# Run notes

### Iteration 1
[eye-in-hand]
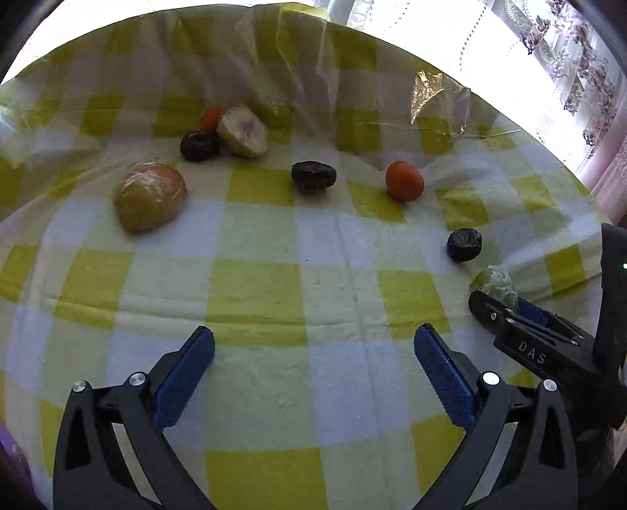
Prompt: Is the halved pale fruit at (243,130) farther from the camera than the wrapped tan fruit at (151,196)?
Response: yes


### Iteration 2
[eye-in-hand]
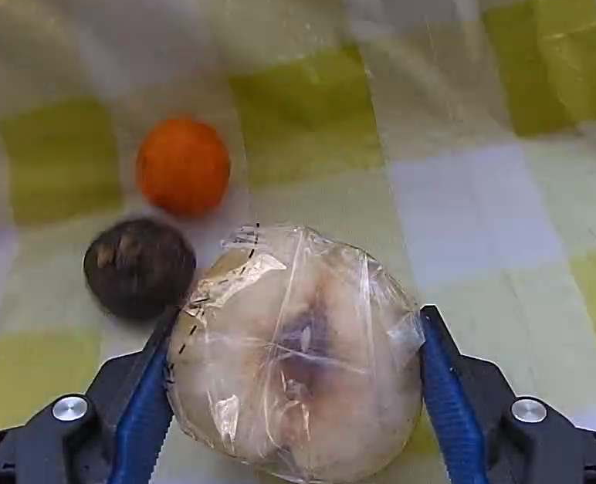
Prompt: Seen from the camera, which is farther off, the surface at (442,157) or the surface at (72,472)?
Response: the surface at (442,157)

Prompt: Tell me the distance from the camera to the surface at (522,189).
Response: 17.6cm

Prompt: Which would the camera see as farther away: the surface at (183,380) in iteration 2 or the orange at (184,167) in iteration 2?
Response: the orange at (184,167) in iteration 2


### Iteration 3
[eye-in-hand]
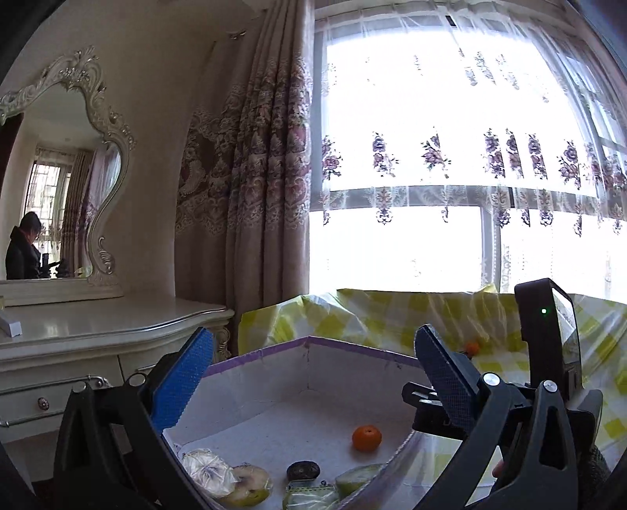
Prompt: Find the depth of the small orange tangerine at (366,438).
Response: 25.6cm

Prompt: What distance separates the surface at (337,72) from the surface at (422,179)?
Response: 62.7cm

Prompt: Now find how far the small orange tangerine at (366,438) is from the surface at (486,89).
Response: 110.8cm


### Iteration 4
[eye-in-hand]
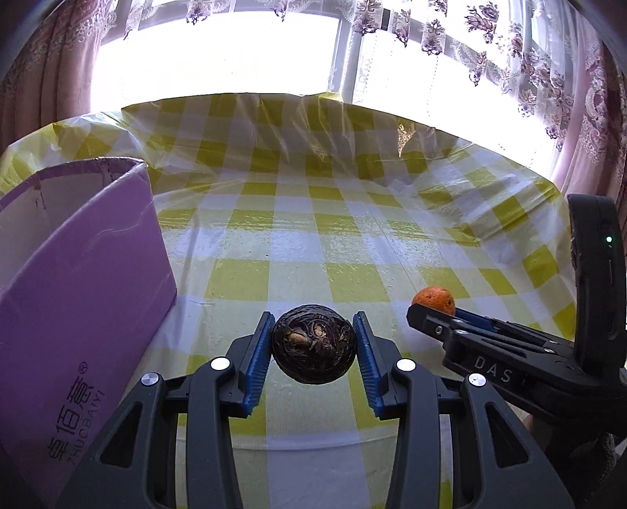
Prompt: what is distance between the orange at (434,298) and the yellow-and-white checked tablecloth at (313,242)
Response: 15.9cm

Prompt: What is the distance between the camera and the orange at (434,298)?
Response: 16.4cm


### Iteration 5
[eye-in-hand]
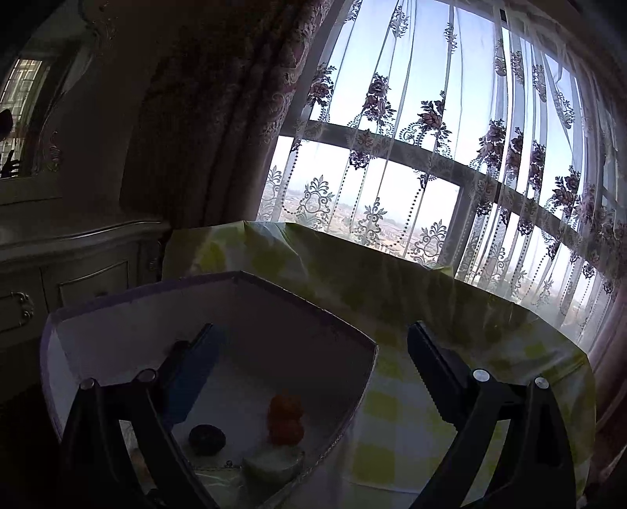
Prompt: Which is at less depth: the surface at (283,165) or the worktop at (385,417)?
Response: the worktop at (385,417)

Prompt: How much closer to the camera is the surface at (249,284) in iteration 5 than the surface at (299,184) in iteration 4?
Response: 6.3cm

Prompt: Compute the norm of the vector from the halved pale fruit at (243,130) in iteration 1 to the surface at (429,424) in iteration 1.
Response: 28.1cm

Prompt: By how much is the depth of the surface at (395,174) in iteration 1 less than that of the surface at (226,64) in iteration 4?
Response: 15.9cm

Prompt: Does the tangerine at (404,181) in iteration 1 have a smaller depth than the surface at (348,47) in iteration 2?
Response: no

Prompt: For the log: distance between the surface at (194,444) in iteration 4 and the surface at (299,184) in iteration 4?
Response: 43.7cm

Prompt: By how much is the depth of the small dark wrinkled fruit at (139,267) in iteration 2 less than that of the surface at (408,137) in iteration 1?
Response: 10.7cm

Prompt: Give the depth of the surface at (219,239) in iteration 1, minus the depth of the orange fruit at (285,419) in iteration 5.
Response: -7.7cm

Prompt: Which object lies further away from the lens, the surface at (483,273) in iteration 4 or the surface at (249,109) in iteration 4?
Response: the surface at (249,109) in iteration 4

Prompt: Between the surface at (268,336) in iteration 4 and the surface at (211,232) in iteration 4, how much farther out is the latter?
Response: 16.9cm

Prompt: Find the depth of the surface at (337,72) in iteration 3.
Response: 82.5cm

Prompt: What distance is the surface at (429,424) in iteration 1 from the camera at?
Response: 11.3cm

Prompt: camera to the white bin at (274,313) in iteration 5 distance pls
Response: 36.1cm

